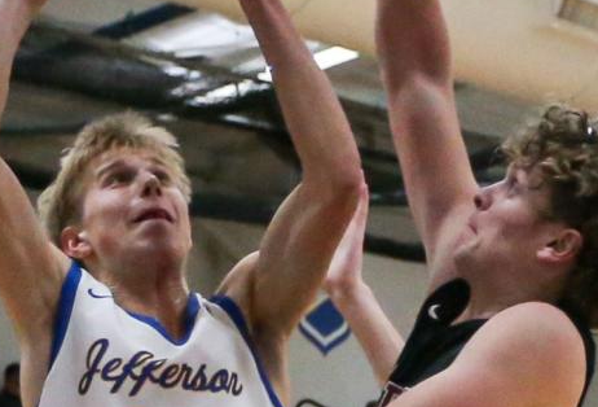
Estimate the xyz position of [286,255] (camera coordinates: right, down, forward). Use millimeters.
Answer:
(-22, 92, 3403)

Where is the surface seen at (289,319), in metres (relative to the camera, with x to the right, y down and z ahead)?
(-0.02, 0.21, 3.47)

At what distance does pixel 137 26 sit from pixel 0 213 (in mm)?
11400

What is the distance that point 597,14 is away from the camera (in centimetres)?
1174

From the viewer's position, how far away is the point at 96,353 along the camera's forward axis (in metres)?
3.21

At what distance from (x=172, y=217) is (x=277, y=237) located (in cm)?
19

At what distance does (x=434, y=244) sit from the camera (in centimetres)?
342

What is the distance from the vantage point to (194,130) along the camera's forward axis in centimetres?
1231

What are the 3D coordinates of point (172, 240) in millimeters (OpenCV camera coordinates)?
(-223, 65, 3425)

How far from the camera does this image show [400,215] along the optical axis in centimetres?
1506

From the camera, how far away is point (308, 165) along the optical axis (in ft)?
10.8

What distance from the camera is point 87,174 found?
353 centimetres

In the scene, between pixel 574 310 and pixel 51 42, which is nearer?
pixel 574 310

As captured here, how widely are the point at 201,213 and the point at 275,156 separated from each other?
159cm

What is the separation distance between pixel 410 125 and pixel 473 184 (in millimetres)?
171

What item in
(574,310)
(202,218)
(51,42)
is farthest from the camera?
(202,218)

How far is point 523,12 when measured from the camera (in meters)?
11.3

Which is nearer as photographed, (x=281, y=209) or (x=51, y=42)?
(x=281, y=209)

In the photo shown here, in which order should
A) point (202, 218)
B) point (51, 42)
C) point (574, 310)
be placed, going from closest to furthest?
point (574, 310), point (51, 42), point (202, 218)

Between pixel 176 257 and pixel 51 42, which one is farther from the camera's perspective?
pixel 51 42

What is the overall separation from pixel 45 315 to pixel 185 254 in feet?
1.25

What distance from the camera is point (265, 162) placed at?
1280cm

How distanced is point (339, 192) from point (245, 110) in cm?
867
